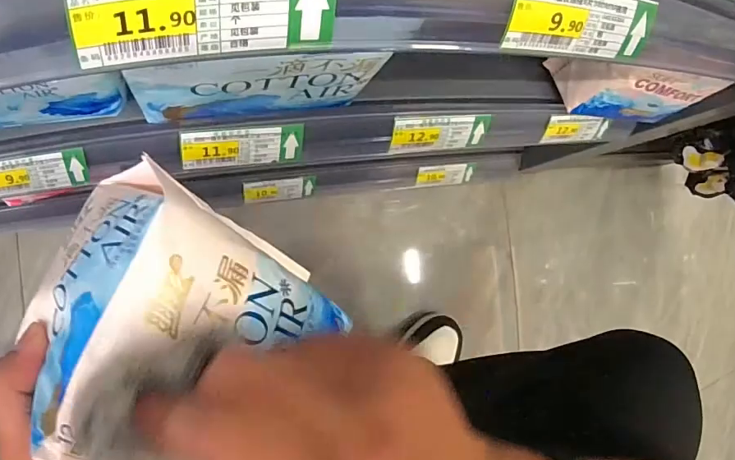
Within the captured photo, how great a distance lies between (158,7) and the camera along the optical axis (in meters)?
0.146

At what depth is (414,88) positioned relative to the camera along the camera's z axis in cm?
39.8

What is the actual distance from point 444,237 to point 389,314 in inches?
6.18

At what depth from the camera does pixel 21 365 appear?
0.160 meters

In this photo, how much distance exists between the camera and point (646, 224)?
999mm

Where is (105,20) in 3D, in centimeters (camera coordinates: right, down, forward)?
(-8.5, -7.2, 14.2)

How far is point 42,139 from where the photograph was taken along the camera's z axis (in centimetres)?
31.2

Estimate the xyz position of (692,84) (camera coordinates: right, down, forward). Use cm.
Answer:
(29.3, -12.4, 36.4)

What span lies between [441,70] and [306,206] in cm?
42.7

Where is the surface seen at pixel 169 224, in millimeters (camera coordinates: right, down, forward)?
(-67, -2, 163)

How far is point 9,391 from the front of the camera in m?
0.153

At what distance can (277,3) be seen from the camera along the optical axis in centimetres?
16.0

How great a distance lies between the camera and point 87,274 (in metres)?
0.162

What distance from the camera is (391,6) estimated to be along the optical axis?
182 millimetres
